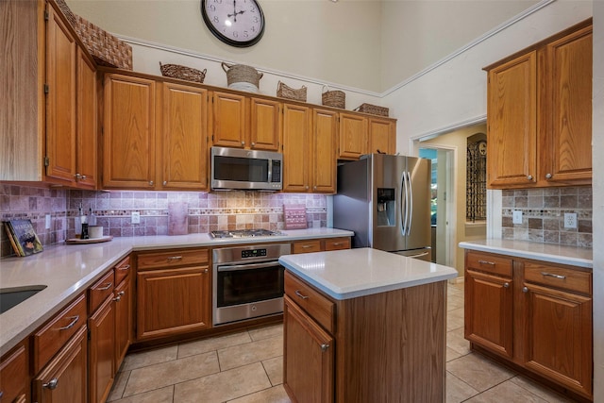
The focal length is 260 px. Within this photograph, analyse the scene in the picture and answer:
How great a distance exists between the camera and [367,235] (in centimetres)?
286

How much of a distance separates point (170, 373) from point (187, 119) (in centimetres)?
217

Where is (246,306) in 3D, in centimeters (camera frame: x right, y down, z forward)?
(-53, 101, 249)

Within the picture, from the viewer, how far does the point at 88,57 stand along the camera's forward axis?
6.62 ft

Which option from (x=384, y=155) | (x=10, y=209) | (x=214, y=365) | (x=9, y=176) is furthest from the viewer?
(x=384, y=155)

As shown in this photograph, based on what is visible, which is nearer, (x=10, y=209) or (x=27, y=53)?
(x=27, y=53)

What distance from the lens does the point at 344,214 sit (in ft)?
10.7

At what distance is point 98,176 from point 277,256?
68.5 inches

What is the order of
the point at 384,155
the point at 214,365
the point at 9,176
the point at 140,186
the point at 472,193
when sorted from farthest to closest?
1. the point at 472,193
2. the point at 384,155
3. the point at 140,186
4. the point at 214,365
5. the point at 9,176

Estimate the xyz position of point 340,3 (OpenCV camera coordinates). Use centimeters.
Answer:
(55, -286, 374)

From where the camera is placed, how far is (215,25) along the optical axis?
302 centimetres

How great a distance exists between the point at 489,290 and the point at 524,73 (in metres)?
1.71

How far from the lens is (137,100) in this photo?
2357 mm

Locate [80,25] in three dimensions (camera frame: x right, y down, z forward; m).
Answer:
(-1.68, -1.34, 1.97)

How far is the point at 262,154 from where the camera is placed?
2799 millimetres

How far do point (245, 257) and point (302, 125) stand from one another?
164 centimetres

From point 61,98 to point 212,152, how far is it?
3.81 ft

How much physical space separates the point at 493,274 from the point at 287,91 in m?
2.69

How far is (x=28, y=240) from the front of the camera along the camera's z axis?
165cm

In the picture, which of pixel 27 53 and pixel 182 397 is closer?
pixel 27 53

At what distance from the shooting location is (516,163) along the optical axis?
2.08 metres

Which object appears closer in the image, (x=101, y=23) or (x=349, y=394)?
(x=349, y=394)

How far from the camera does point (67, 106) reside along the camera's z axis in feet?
5.47
